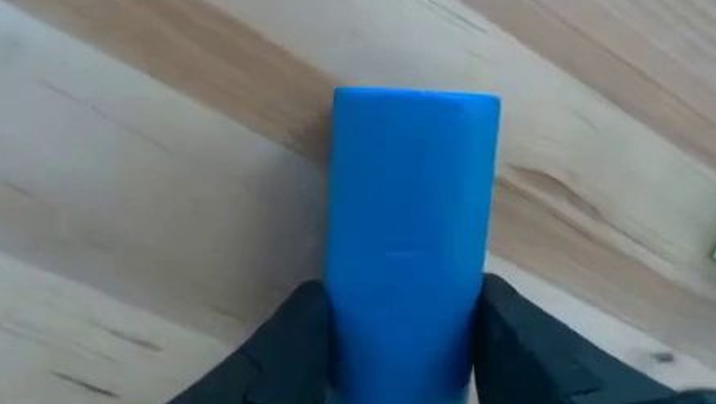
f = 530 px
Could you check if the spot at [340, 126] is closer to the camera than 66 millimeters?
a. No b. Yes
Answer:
a.
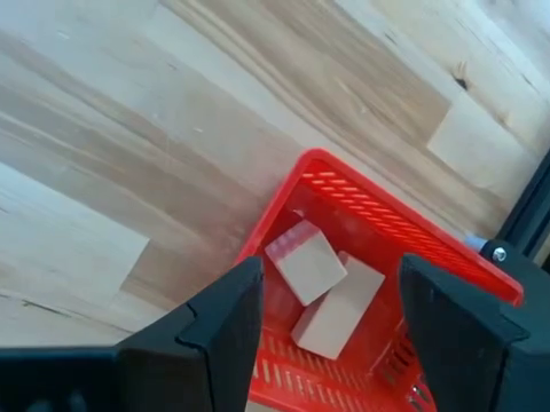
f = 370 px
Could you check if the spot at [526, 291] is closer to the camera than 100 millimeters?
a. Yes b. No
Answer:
b.
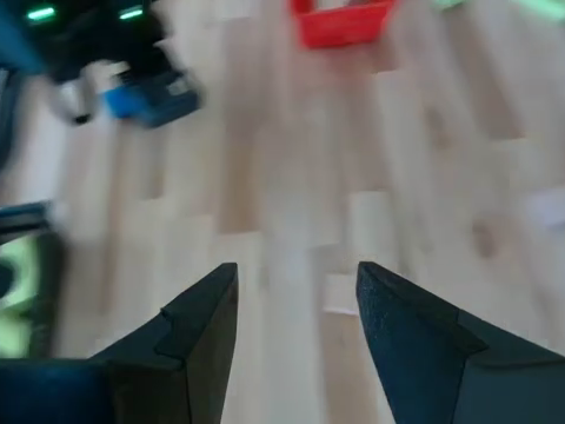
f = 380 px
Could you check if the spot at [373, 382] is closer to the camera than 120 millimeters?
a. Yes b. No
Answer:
b.
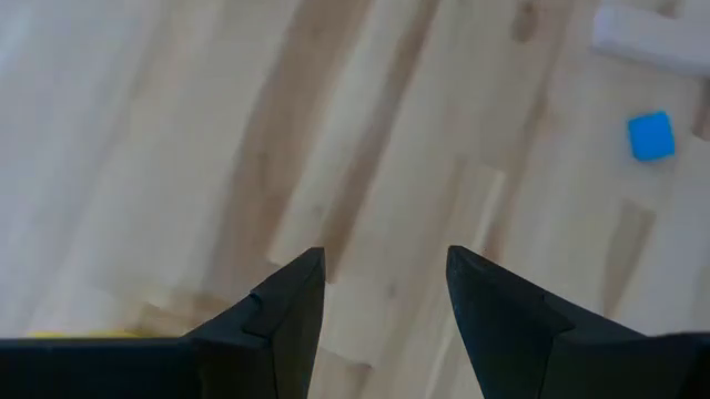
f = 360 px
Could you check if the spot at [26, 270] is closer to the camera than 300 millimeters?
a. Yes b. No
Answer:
a.
